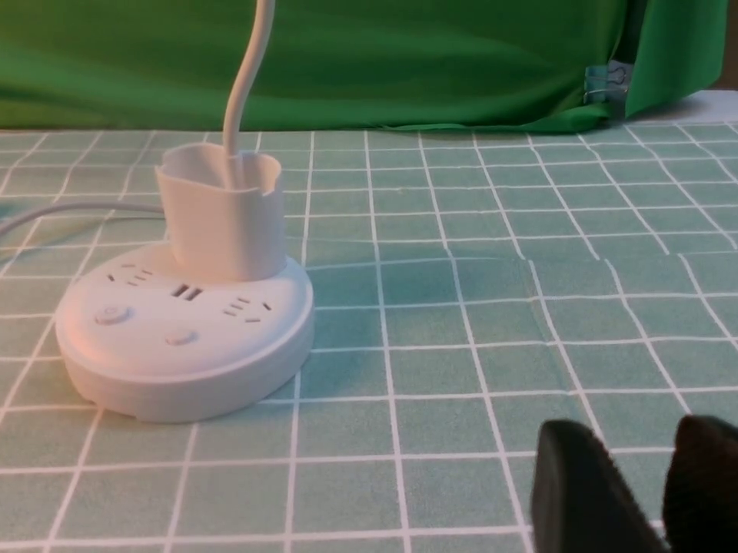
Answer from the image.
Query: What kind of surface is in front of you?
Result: A green surface with a white grid pattern
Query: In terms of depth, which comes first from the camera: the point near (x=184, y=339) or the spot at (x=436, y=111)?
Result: The point near (x=184, y=339).
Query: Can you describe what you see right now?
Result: I see a round white power strip with a white adapter and cable attached, sitting on a green and white grid-patterned surface, with green fabric behind it and dark gripper fingers at the lower right.
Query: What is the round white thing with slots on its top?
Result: It is a power strip with several outlets.
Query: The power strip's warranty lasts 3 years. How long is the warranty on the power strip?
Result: 3 years
